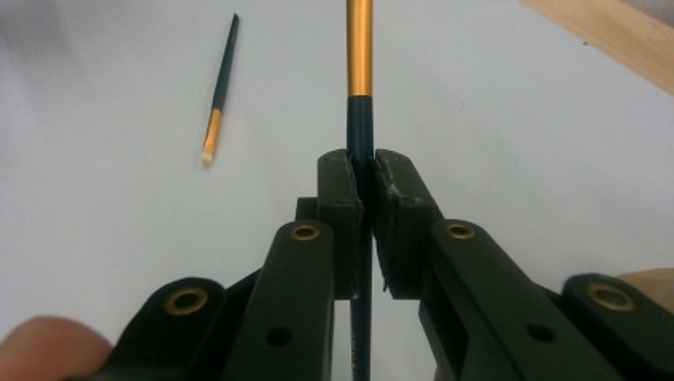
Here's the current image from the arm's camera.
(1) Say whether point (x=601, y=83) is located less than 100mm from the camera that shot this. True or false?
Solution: False.
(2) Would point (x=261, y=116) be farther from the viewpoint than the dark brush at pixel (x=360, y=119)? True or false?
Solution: True.
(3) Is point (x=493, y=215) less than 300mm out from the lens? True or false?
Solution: True.
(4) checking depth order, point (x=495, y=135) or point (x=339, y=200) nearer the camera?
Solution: It's point (x=339, y=200).
